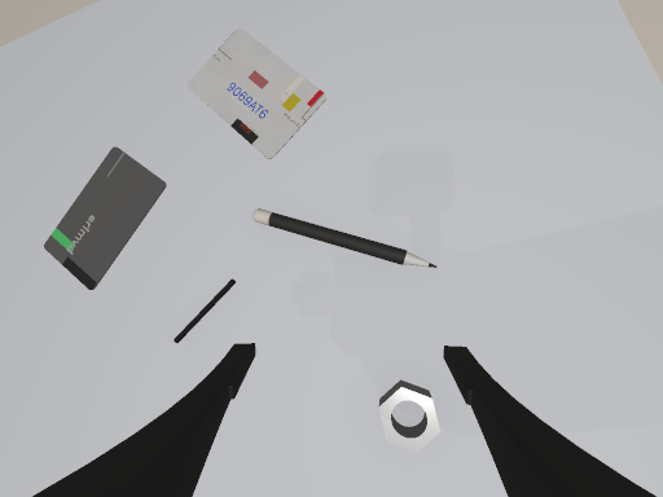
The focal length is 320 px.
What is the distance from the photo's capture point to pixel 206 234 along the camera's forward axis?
7.89 inches

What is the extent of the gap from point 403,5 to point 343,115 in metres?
0.08

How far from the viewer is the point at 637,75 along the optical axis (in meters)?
0.17

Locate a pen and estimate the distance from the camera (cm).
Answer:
(339, 238), 17.6 cm

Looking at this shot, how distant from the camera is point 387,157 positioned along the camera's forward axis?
0.610 feet

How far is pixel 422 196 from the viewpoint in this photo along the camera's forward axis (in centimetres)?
17.9

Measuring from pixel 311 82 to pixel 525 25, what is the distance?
0.13 metres

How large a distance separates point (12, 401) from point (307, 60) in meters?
0.29

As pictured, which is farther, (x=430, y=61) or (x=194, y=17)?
(x=194, y=17)

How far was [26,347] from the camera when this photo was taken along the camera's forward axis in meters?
0.21

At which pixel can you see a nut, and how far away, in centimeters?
(400,431), 15.5 centimeters

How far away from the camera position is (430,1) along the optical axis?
19.5 cm

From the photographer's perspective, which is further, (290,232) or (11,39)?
(11,39)

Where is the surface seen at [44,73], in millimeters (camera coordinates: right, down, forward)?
(-220, -135, 246)

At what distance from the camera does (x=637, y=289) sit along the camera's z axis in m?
0.15

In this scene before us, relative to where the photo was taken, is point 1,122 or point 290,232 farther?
point 1,122

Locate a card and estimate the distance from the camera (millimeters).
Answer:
[257,92], 208 millimeters

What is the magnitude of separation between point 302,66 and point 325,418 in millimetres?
211

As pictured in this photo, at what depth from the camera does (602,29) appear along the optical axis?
0.17m

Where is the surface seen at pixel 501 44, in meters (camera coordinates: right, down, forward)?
(0.097, -0.117, 0.183)
